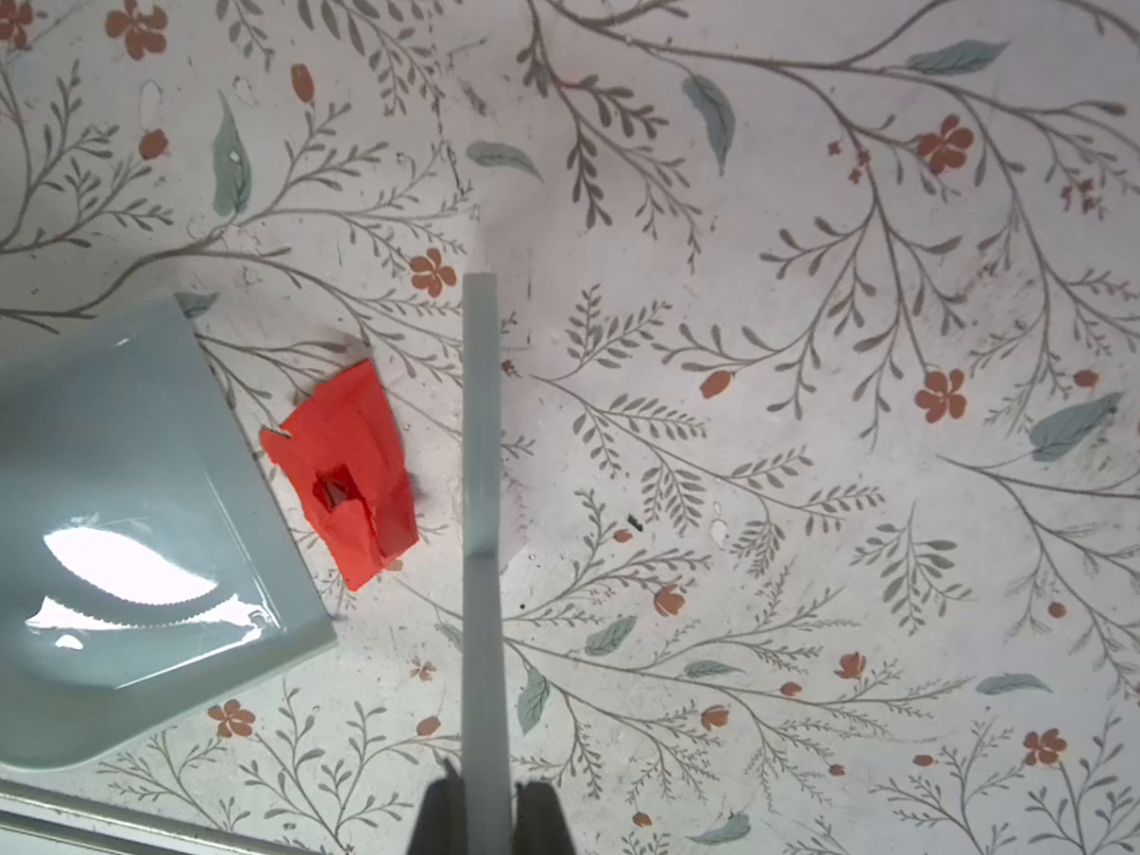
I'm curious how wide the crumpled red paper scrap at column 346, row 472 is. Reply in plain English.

Something like 1.6 inches.

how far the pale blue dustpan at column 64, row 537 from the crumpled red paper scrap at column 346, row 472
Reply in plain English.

Around 4.3 inches.

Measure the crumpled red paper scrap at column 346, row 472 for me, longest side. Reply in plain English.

About 2.4 inches, I think.

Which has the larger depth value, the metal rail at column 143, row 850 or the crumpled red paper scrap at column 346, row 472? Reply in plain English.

The metal rail, I'd say.

